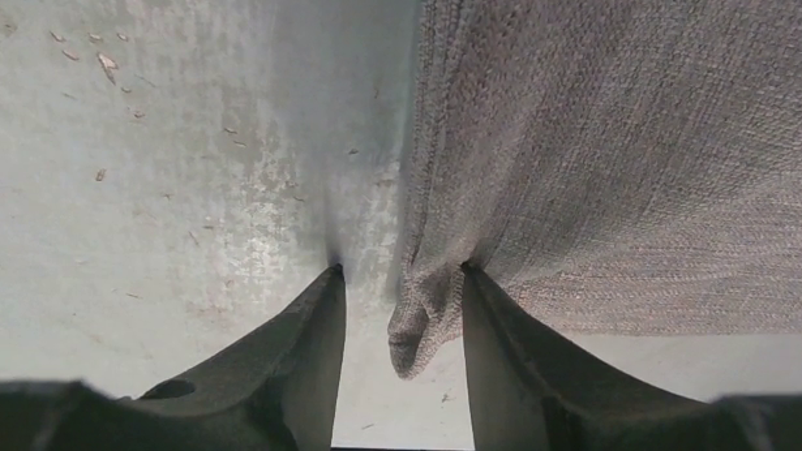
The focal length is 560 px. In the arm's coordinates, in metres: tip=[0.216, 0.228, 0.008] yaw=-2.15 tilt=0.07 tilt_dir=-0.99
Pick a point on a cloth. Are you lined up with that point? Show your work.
Cloth: at (682, 158)
Going straight down, the gripper lands at: (403, 277)
Error right in the image ≈ 0.058 m
Error up in the image ≈ 0.044 m
Image right, in the arm's axes = (cos(yaw), sin(yaw)) = (cos(-2.15), sin(-2.15)) = (-0.547, -0.837)
Image up, in the arm's axes = (-sin(yaw), cos(yaw)) = (0.837, -0.547)
Move = error right * image right + error up * image up = 0.058 * (-0.547, -0.837) + 0.044 * (0.837, -0.547) = (0.005, -0.073) m
Target = tip + move = (0.216, 0.228) + (0.005, -0.073) = (0.221, 0.155) m
Length of the move = sqrt(0.005^2 + (-0.073)^2) = 0.073 m
Lined up (within 0.02 m)? 0.073 >= 0.02, so no
